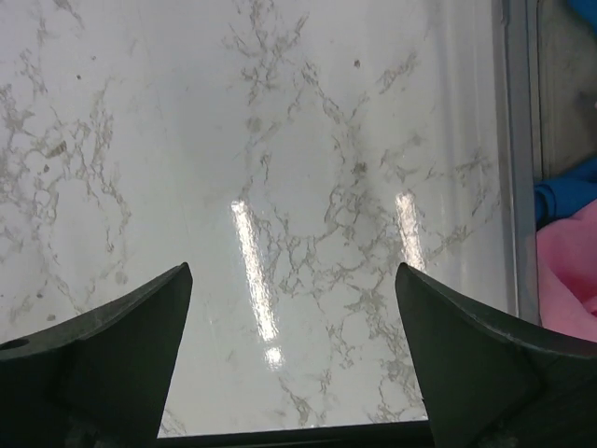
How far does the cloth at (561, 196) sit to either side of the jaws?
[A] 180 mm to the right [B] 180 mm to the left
A
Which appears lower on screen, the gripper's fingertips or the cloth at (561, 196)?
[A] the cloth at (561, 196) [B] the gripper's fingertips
B
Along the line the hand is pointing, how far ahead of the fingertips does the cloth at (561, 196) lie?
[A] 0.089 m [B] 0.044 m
A
